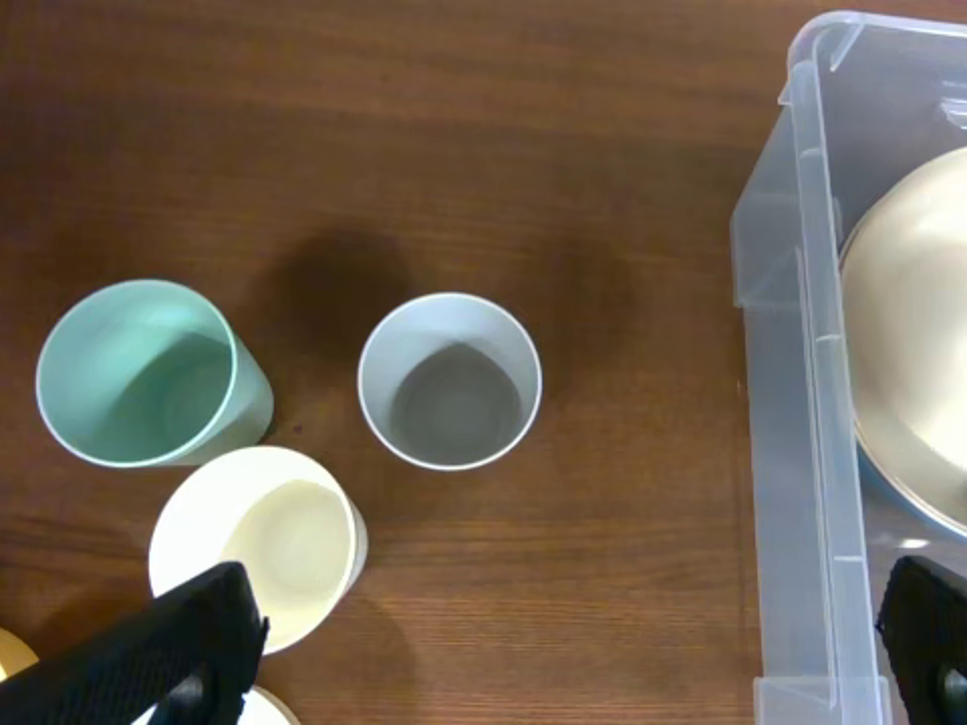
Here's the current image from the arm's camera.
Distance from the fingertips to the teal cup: 0.319 m.
